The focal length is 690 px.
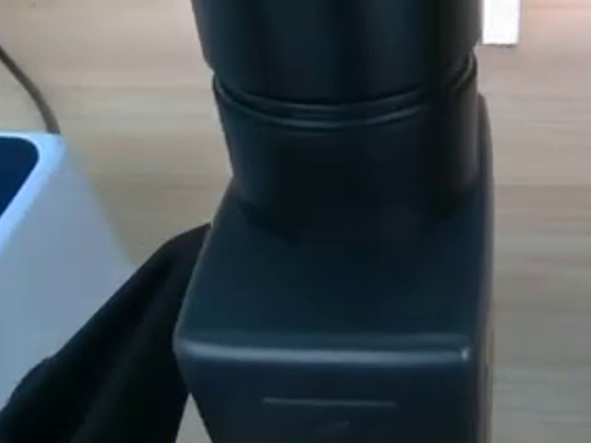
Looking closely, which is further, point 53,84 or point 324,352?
point 53,84

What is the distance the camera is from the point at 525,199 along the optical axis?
0.756 ft

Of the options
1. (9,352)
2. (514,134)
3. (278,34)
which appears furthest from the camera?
(514,134)

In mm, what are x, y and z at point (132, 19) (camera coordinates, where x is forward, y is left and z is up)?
(406, 85, 109)

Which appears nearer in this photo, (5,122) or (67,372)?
(67,372)

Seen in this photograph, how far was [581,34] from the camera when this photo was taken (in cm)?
31.2

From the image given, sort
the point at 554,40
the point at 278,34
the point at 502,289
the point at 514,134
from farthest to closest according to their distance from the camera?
the point at 554,40, the point at 514,134, the point at 502,289, the point at 278,34

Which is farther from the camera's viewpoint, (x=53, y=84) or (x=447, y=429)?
(x=53, y=84)

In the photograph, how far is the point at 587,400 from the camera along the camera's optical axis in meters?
0.17

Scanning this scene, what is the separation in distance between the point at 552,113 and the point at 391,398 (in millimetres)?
228

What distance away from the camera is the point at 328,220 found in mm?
74

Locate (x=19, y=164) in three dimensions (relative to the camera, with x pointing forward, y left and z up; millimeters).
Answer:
(175, 62, 13)

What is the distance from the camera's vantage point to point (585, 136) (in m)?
0.25

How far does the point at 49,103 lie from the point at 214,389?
0.30m

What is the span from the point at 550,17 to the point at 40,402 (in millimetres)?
315

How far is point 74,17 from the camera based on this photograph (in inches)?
16.50

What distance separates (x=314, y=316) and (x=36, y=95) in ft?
1.00

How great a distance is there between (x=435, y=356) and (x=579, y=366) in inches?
5.06

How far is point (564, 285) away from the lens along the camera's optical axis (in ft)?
0.65

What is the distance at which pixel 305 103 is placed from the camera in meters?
0.07

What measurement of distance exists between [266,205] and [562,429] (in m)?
0.12

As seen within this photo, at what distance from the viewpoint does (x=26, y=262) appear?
0.16 m

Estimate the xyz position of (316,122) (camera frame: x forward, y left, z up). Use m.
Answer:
(0.066, -0.002, 0.009)
